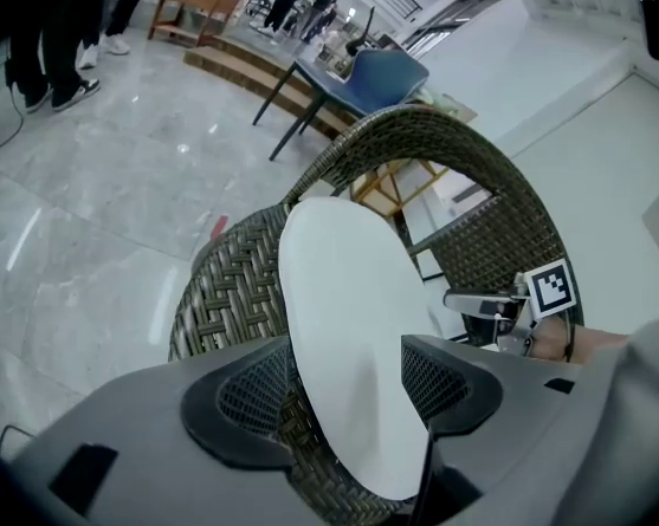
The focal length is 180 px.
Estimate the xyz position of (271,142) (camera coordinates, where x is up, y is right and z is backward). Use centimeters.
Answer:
(63.1, -31.7, -81.6)

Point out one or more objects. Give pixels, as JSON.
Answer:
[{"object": "cushion", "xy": [340, 303]}]

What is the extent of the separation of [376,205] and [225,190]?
2.638ft

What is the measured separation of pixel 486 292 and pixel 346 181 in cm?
25.7

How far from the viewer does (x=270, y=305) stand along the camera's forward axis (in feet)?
0.44

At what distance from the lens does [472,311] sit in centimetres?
20.6

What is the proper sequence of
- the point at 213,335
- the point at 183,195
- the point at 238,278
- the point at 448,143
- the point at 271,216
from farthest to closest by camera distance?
the point at 183,195, the point at 448,143, the point at 271,216, the point at 238,278, the point at 213,335

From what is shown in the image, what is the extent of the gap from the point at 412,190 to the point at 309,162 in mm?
796

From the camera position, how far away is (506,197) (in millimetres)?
231

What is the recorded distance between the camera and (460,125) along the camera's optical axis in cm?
18.9

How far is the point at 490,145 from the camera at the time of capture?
0.20m

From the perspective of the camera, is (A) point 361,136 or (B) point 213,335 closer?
(B) point 213,335

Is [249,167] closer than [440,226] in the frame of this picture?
Yes

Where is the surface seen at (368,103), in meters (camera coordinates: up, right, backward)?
(0.810, 0.184, -0.700)

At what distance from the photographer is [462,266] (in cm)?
30.6

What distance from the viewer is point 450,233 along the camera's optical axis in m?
0.30

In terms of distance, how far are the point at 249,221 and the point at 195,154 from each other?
69.6 centimetres

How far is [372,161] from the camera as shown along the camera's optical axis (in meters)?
0.21
